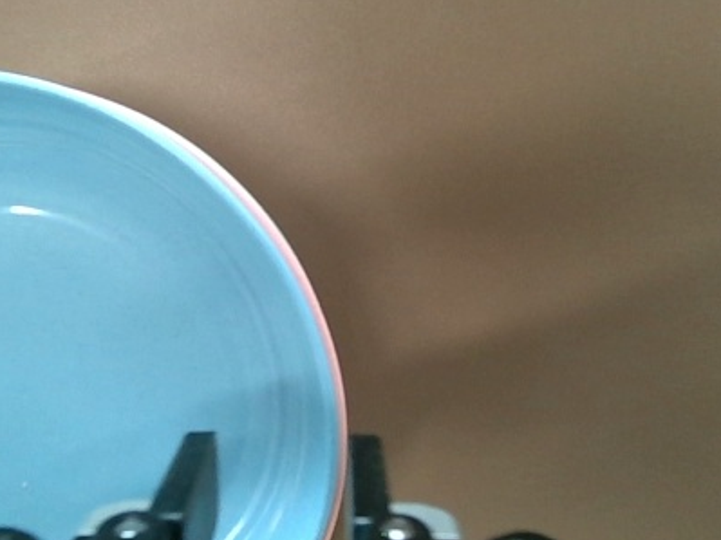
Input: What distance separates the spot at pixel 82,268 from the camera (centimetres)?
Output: Approximately 21.7 cm.
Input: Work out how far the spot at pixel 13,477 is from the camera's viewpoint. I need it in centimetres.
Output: 23.2 cm, roughly.
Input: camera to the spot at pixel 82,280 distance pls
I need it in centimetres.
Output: I'd estimate 21.8 cm.
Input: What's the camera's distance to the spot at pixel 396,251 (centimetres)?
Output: Approximately 22.5 cm.
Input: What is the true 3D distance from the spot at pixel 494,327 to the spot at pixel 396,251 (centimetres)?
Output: It comes to 4.0 cm.
